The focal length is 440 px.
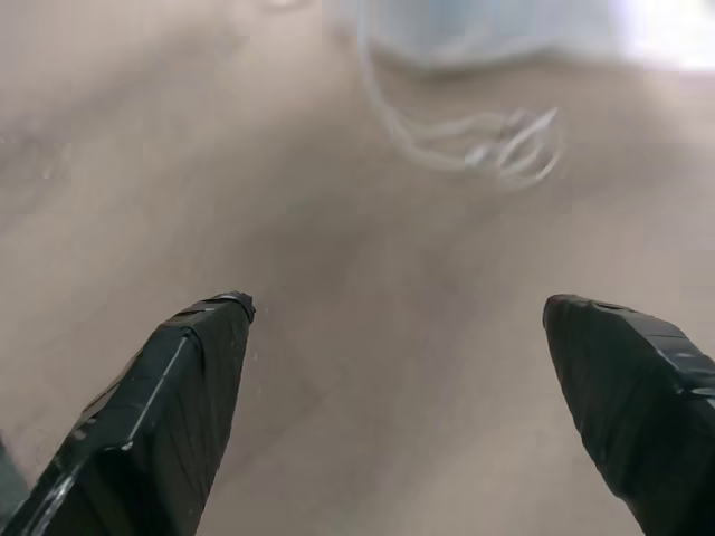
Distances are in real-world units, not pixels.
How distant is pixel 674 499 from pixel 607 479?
15 mm

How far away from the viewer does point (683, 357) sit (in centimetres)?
6.3

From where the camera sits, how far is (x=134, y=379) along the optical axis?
6.1 centimetres

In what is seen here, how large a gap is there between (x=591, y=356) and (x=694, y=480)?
2.6cm

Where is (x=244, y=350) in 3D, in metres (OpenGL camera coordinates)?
(-0.024, -0.018, -0.097)

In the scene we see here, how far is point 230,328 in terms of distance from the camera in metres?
0.088

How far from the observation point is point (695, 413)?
57 millimetres

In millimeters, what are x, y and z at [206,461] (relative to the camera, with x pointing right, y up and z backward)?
(-24, -32, -72)

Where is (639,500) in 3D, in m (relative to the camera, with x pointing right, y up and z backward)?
(0.043, -0.036, -0.067)

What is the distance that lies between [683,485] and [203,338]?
0.239 ft

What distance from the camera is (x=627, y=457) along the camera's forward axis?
0.069m

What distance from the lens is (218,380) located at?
0.078 m

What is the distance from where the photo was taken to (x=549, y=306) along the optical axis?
0.103 meters

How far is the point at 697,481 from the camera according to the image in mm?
57

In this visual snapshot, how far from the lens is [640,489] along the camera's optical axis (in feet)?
0.218
